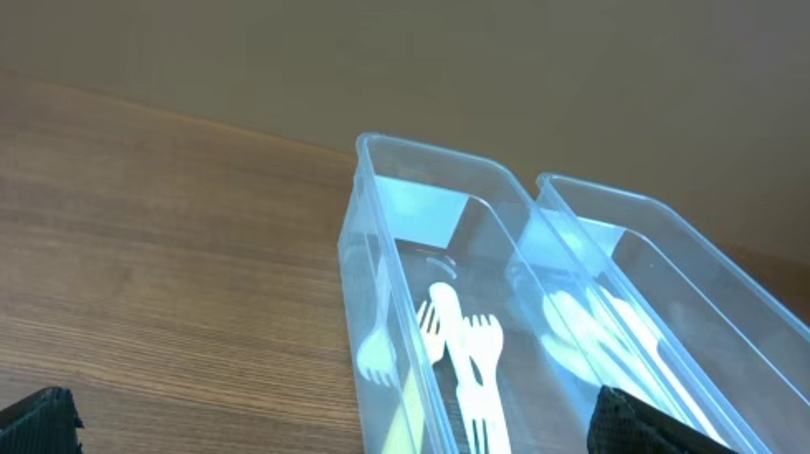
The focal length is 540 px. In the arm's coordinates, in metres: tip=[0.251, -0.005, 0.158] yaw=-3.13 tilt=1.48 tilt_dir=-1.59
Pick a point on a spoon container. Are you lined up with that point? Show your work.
Spoon container: pixel (733, 283)
Going straight down, the gripper lands: below the image
Error right in the image ≈ 0.332 m
Error up in the image ≈ 0.254 m
Image right, in the arm's axes = (cos(yaw), sin(yaw)) = (cos(-3.13), sin(-3.13)) = (-1.000, -0.012)
Image up, in the arm's axes = (-sin(yaw), cos(yaw)) = (0.012, -1.000)
Move = error right · image right + error up · image up = 0.332 · (-1.000, -0.012) + 0.254 · (0.012, -1.000) = (-0.329, -0.258) m
New position = tip + move = (0.251, -0.005) + (-0.329, -0.258) = (-0.078, -0.263) m
Length of the move = √((-0.329)² + (-0.258)²) = 0.418 m
Lined up (within 0.02 m)? 0.418 ≥ 0.02, so no
